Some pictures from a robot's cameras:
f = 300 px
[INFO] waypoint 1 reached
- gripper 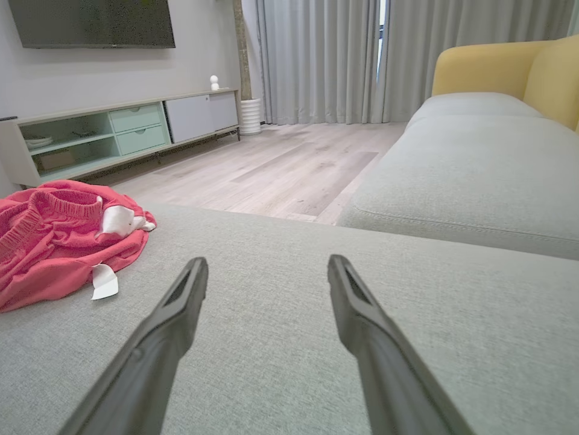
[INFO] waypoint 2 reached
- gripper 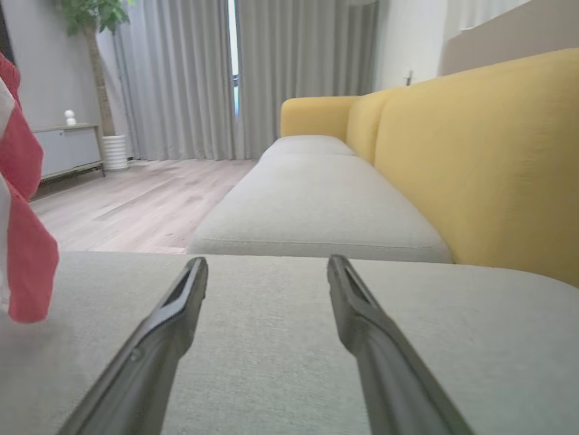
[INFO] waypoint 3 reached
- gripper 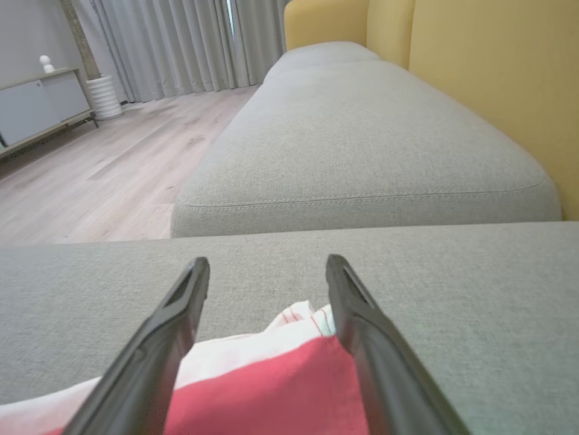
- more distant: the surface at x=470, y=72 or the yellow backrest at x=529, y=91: the surface at x=470, y=72
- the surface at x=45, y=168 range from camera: 1.8 m
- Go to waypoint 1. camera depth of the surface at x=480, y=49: 2.2 m
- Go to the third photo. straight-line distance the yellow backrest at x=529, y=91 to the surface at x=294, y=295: 0.6 m
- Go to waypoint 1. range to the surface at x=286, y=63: 3.7 m
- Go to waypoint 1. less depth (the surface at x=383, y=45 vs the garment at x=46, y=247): the garment at x=46, y=247
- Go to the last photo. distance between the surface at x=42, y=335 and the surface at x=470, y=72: 0.9 m
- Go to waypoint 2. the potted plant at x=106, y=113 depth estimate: 3.0 m
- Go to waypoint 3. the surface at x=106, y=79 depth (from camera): 2.7 m
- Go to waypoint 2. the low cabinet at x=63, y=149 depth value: 2.3 m
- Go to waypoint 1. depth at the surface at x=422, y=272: 0.3 m
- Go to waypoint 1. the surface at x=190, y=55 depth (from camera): 2.8 m
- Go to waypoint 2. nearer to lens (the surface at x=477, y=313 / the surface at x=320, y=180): the surface at x=477, y=313
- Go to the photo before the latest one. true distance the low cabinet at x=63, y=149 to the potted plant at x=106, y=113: 0.8 m
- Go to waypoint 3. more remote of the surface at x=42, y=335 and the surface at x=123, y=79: the surface at x=123, y=79
